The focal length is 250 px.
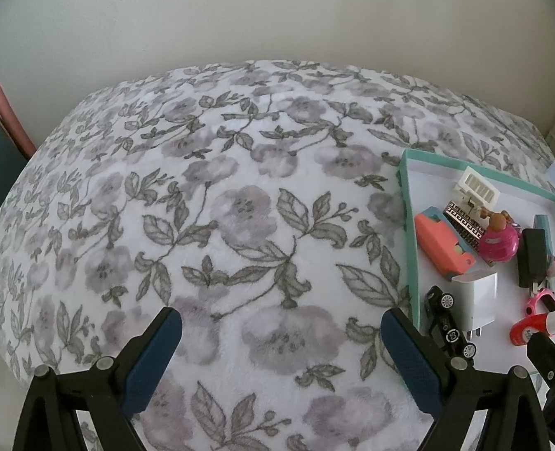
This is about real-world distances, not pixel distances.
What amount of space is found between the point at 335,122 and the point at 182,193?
0.702 feet

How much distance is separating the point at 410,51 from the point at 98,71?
0.84 metres

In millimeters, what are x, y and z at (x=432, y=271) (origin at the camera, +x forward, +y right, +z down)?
(195, 140, 40)

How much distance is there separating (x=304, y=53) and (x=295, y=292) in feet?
1.60

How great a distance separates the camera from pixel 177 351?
0.18m

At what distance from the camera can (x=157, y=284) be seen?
0.22 m

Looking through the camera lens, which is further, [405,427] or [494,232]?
[494,232]

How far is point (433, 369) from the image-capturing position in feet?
0.20

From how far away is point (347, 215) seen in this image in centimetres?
23.8

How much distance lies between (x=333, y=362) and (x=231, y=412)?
0.295 feet

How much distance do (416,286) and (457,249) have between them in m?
0.06

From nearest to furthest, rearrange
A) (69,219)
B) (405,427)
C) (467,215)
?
(405,427), (467,215), (69,219)

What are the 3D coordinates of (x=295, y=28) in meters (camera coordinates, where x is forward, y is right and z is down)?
(0.407, 0.036, -0.409)

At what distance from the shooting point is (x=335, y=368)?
168mm

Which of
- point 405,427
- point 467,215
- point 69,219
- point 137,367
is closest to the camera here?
point 137,367

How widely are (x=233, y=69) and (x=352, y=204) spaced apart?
39.7cm

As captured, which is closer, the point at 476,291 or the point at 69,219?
the point at 476,291

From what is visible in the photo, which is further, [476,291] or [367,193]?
[367,193]

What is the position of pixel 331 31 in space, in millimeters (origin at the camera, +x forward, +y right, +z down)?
(396, 107, -397)

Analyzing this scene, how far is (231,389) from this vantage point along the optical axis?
6.46 inches

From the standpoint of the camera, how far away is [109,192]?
11.48 inches

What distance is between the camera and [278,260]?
220mm

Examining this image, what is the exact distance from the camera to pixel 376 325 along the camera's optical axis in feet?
0.60
